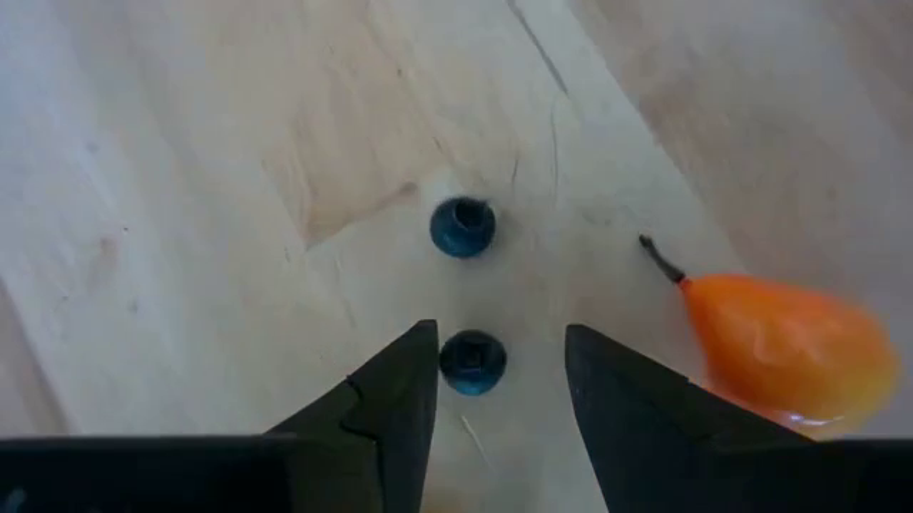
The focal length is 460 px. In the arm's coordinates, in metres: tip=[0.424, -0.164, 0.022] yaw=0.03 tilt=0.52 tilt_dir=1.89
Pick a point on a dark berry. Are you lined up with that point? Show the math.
Dark berry: pixel (471, 359)
Spot straight below the gripper: (503, 341)
Offset right in the picture ≈ -0.007 m
Offset up in the picture ≈ -0.004 m
Picture right, in the arm's axes = (cos(yaw), sin(yaw)) = (cos(0.03), sin(0.03)) = (1.000, 0.030)
Picture up, in the arm's axes = (-sin(yaw), cos(yaw)) = (-0.030, 1.000)
Move = offset right · picture right + offset up · picture up = -0.007 · (1.000, 0.030) + (-0.004) · (-0.030, 1.000) = (-0.007, -0.004) m
New position = tip + move = (0.424, -0.164) + (-0.007, -0.004) = (0.417, -0.168) m
Distance to move = √((-0.007)² + (-0.004)²) = 0.008 m
Lined up (within 0.02 m)? 0.008 < 0.02, so yes
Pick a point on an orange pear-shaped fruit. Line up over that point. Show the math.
Orange pear-shaped fruit: pixel (792, 349)
Spot straight below the gripper: (503, 341)
Offset right in the picture ≈ 0.053 m
Offset up in the picture ≈ -0.001 m
Picture right, in the arm's axes = (cos(yaw), sin(yaw)) = (cos(0.03), sin(0.03)) = (1.000, 0.030)
Picture up, in the arm's axes = (-sin(yaw), cos(yaw)) = (-0.030, 1.000)
Move = offset right · picture right + offset up · picture up = 0.053 · (1.000, 0.030) + (-0.001) · (-0.030, 1.000) = (0.053, 0.001) m
New position = tip + move = (0.424, -0.164) + (0.053, 0.001) = (0.477, -0.163) m
Distance to move = √(0.053² + 0.001²) = 0.053 m
Lined up already (within 0.02 m)? 0.053 ≥ 0.02, so no
